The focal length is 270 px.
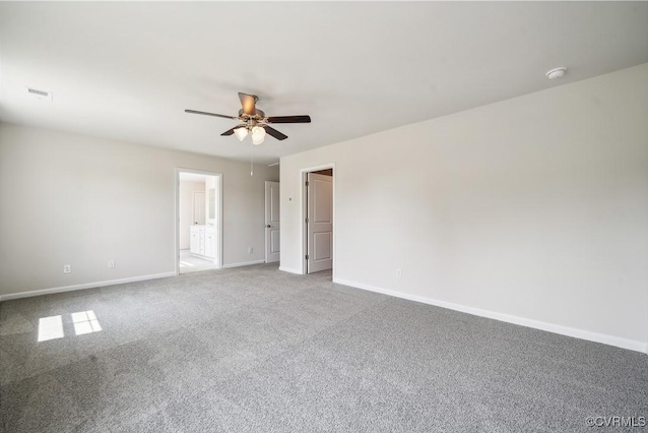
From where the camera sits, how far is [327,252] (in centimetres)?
602

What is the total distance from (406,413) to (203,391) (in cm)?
133

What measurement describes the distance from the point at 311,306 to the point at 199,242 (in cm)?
516

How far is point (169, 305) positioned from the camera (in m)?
3.61

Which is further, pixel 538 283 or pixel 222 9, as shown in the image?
pixel 538 283

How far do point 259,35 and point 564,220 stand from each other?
10.6 ft

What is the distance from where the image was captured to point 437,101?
3.06 m

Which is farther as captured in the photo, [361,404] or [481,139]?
[481,139]

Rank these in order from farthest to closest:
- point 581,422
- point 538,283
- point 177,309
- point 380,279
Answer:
point 380,279
point 177,309
point 538,283
point 581,422

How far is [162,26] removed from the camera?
187 centimetres

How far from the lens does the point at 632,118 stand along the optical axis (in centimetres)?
239

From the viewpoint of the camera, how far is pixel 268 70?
241 cm

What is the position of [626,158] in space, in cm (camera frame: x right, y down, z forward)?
(267, -52, 242)

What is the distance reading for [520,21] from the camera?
1841mm

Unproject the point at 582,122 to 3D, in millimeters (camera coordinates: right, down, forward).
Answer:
(2453, -892, 2607)

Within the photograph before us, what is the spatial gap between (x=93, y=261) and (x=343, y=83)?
15.5 feet

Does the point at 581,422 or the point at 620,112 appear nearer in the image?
the point at 581,422

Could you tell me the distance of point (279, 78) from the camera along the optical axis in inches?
100

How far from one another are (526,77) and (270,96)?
8.12ft

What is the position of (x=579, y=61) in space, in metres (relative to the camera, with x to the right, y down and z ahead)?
(2.14, -1.30, 2.30)

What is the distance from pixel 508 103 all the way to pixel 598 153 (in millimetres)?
970

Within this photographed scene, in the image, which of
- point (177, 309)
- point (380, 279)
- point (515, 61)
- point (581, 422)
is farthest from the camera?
point (380, 279)

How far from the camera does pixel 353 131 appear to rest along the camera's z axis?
4.17 meters
